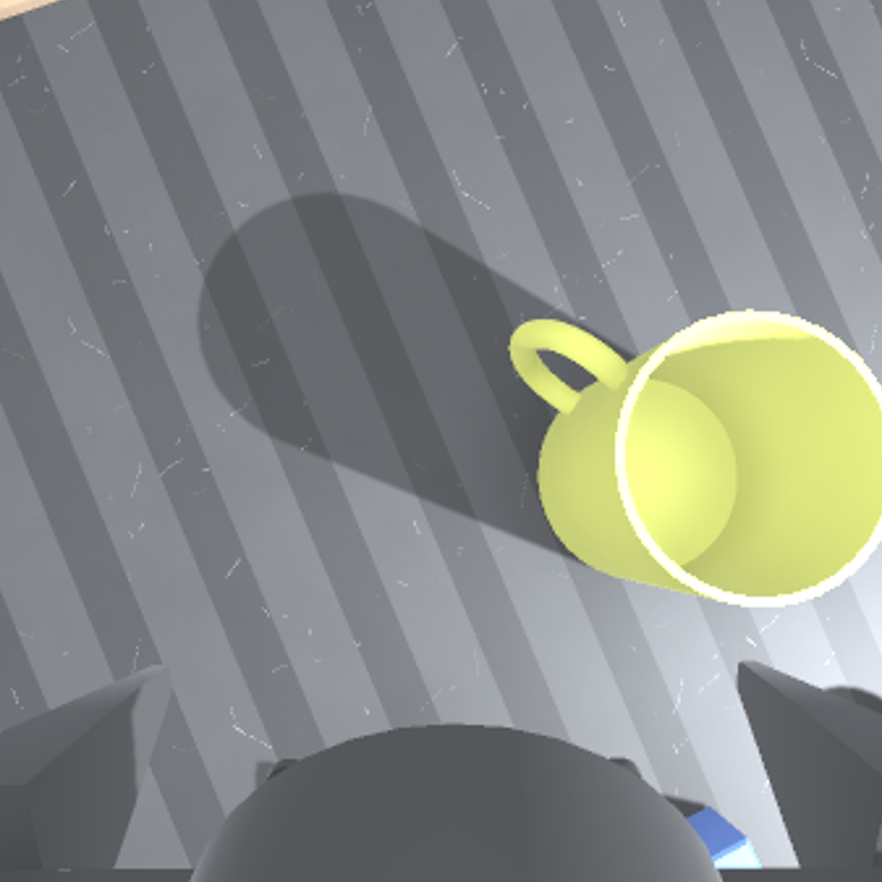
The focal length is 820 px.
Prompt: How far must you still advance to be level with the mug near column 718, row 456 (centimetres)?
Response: ~21.8cm.

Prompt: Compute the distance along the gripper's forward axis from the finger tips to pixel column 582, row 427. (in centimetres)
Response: ~15.7cm.

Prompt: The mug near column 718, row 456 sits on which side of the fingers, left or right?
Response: Right.

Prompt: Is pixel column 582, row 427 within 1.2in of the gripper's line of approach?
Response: No.

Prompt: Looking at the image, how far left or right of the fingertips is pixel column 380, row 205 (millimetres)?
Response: 30mm to the left.

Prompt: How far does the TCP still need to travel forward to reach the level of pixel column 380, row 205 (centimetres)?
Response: ~25.0cm.

